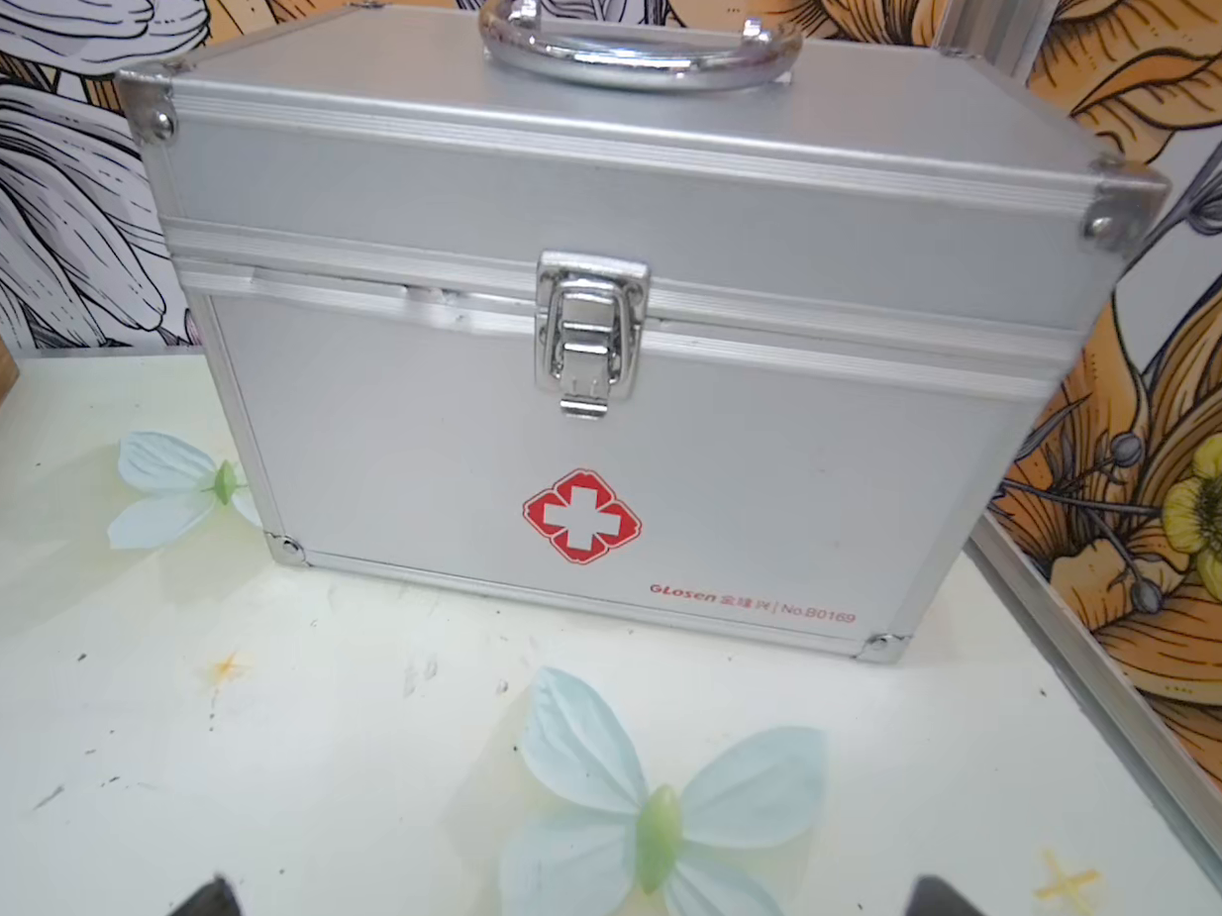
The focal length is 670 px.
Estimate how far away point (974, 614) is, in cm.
27.7
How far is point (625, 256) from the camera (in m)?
0.174
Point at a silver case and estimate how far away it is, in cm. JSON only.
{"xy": [880, 231], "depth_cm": 16.0}
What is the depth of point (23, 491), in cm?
30.4
